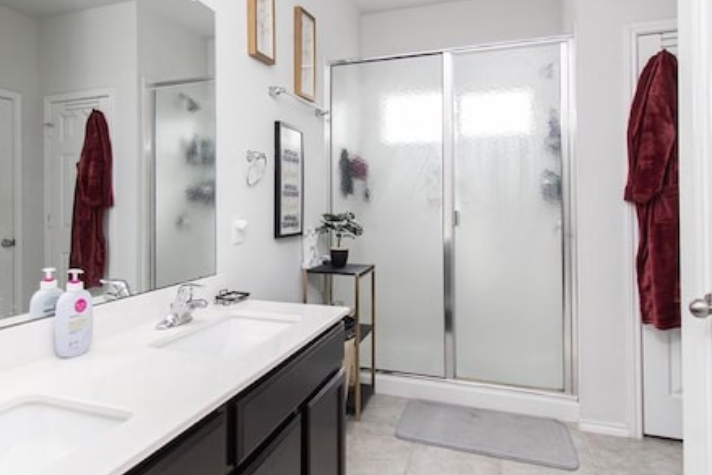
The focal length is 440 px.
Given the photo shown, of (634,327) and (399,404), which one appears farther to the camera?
(399,404)

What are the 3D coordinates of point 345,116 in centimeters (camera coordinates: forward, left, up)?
(294, 8, 83)

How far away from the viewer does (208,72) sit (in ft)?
5.48

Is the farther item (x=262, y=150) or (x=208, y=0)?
(x=262, y=150)

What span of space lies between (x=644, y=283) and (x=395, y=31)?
2.53 metres

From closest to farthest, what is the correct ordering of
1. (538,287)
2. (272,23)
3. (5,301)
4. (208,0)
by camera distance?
(5,301) → (208,0) → (272,23) → (538,287)

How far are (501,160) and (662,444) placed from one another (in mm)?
1662

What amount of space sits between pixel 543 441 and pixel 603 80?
189 cm

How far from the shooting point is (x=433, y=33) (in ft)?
11.3

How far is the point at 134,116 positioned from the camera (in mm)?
1352

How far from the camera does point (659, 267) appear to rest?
221cm

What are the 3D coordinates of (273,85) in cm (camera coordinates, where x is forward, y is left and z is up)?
(214, 41, 77)

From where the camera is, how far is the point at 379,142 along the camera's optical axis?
2901 mm

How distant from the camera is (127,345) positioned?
1227mm

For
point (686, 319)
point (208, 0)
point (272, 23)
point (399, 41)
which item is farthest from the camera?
point (399, 41)

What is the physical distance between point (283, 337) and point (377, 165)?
181 cm

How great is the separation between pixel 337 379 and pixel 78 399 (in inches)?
35.1

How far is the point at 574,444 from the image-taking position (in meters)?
2.36

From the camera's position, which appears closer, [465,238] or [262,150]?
[262,150]

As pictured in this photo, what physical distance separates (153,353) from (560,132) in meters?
2.38

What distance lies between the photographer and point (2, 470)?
813mm

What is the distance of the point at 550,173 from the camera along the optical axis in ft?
8.54

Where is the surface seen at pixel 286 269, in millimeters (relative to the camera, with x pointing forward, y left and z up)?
(2389, 375, -160)
